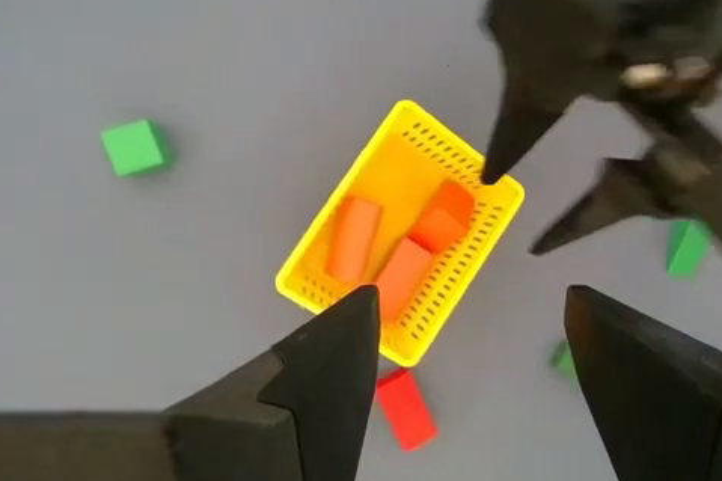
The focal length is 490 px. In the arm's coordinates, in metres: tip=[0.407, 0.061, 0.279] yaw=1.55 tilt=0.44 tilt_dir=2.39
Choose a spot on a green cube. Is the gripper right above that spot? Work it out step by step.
Green cube: at (134, 147)
Spot straight below the gripper: (340, 238)
Offset right in the picture ≈ -0.132 m
Offset up in the picture ≈ 0.062 m
Picture right, in the arm's axes = (cos(yaw), sin(yaw)) = (cos(1.55), sin(1.55)) = (0.021, 1.000)
Picture up, in the arm's axes = (-sin(yaw), cos(yaw)) = (-1.000, 0.021)
Move = offset right × picture right + offset up × picture up = -0.132 × (0.021, 1.000) + 0.062 × (-1.000, 0.021) = (-0.065, -0.131) m
Target = tip + move = (0.407, 0.061) + (-0.065, -0.131) = (0.342, -0.070) m
Distance to move = √((-0.065)² + (-0.131)²) = 0.146 m
Lined up (within 0.02 m)? 0.146 ≥ 0.02, so no
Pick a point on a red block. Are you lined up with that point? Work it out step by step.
Red block: at (400, 397)
Spot straight below the gripper: (340, 238)
Offset right in the picture ≈ 0.048 m
Offset up in the picture ≈ -0.130 m
Picture right, in the arm's axes = (cos(yaw), sin(yaw)) = (cos(1.55), sin(1.55)) = (0.021, 1.000)
Picture up, in the arm's axes = (-sin(yaw), cos(yaw)) = (-1.000, 0.021)
Move = offset right × picture right + offset up × picture up = 0.048 × (0.021, 1.000) + (-0.130) × (-1.000, 0.021) = (0.131, 0.045) m
Target = tip + move = (0.407, 0.061) + (0.131, 0.045) = (0.538, 0.106) m
Distance to move = √(0.131² + 0.045²) = 0.139 m
Lined up (within 0.02 m)? 0.139 ≥ 0.02, so no
